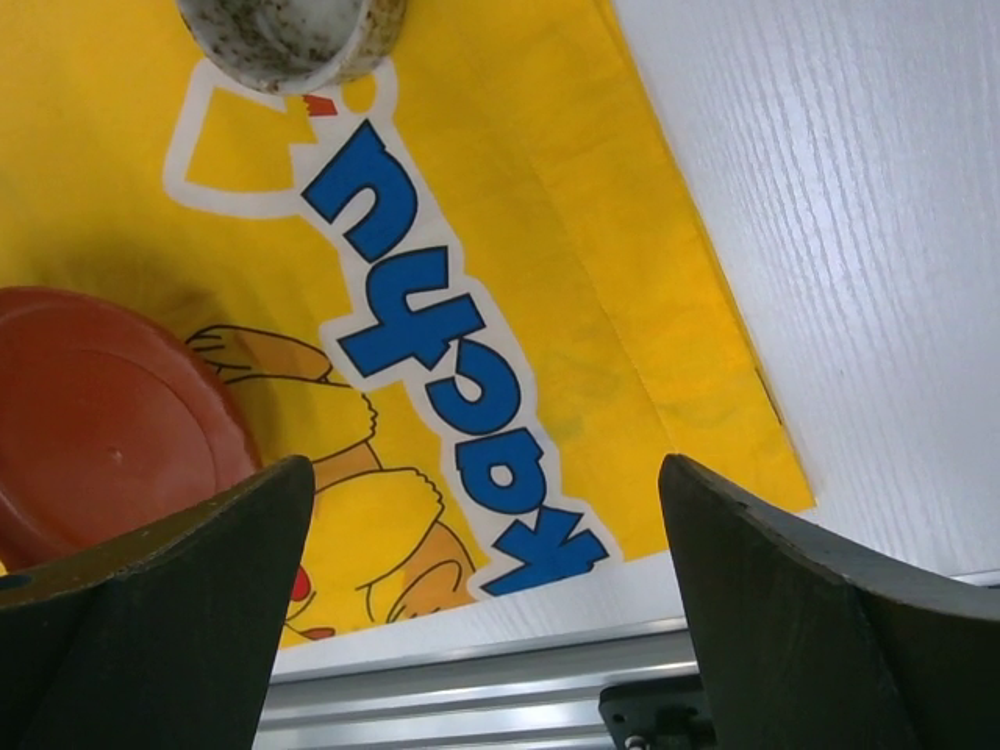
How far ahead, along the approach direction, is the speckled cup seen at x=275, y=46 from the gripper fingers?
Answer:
16.5cm.
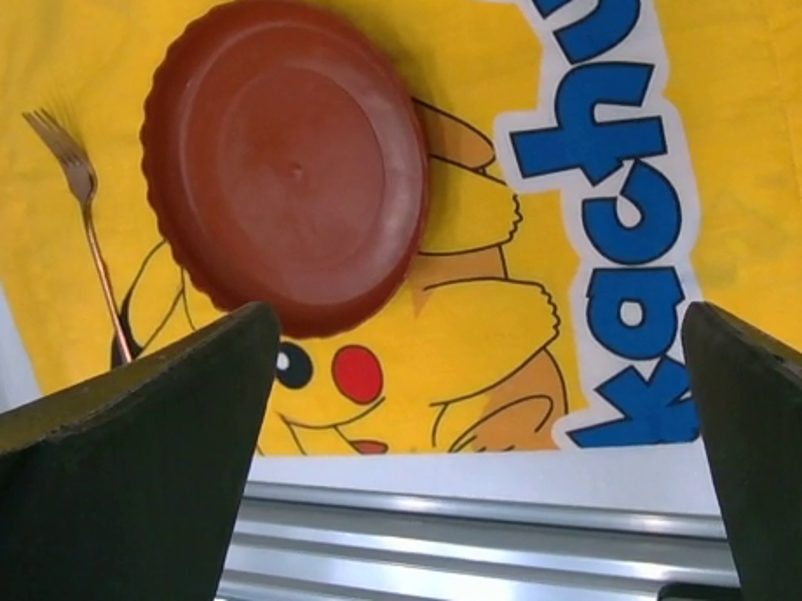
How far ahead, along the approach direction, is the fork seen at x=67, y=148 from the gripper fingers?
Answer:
22.1cm.
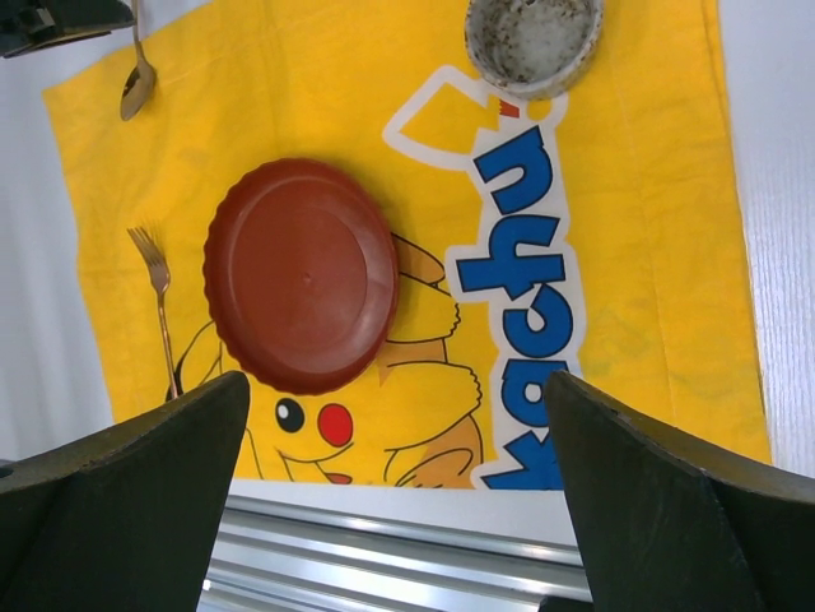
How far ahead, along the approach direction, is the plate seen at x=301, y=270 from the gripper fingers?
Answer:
18.9cm.
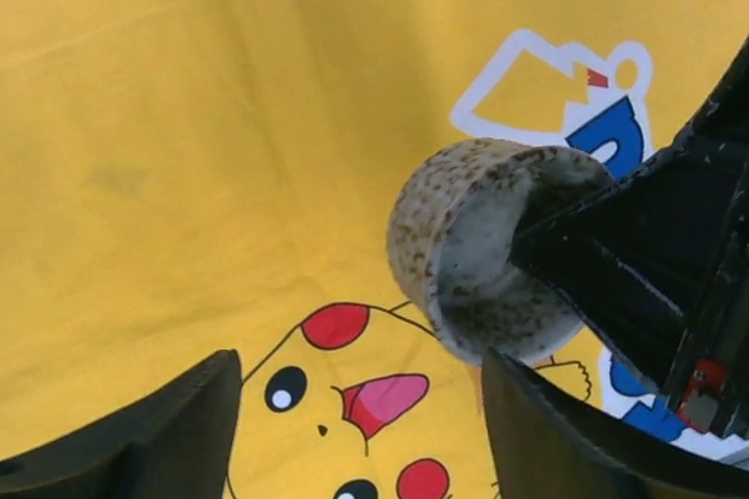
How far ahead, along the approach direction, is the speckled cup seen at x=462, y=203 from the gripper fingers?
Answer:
3.8cm.
